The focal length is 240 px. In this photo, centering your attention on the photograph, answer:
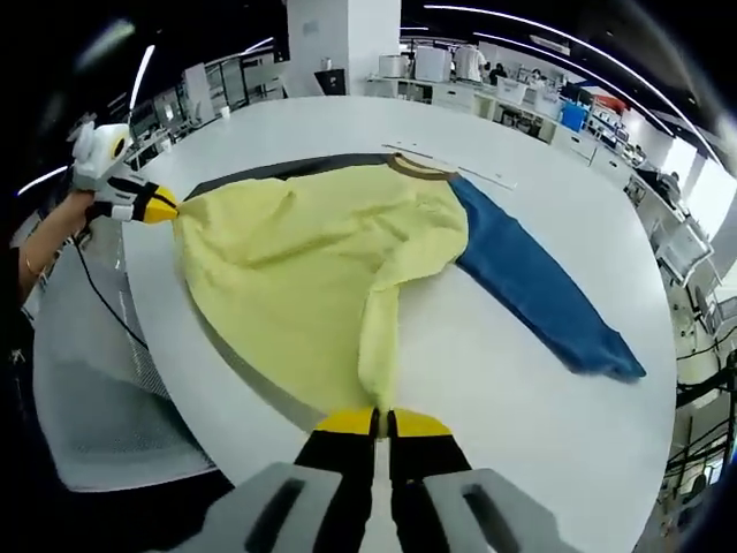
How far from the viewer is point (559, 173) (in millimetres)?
460

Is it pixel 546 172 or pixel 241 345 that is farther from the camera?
pixel 546 172

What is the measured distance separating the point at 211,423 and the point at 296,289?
15.4 cm

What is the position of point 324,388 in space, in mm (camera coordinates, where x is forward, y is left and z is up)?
(159, 40, -66)

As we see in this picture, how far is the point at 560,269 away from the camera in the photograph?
26.0 cm

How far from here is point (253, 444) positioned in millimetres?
153

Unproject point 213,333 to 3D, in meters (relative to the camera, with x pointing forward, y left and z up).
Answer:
(0.206, 0.174, -0.040)

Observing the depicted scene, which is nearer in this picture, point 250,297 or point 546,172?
point 250,297

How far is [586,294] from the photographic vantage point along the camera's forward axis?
0.239 metres

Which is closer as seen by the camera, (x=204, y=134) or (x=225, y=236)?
(x=225, y=236)

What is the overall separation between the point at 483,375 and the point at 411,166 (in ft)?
1.189

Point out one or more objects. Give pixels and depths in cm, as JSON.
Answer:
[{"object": "brown collar", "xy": [420, 167], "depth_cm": 39.0}, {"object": "white round table", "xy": [347, 121], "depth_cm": 59.4}, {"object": "blue sleeve", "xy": [531, 288], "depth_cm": 24.1}]

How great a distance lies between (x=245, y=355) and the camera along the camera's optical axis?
183 mm

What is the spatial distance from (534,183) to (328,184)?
41.6cm

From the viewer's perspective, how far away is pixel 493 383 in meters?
0.186

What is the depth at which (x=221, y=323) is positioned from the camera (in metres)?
0.196

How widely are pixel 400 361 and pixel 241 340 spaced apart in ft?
0.461

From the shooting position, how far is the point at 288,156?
0.446 m
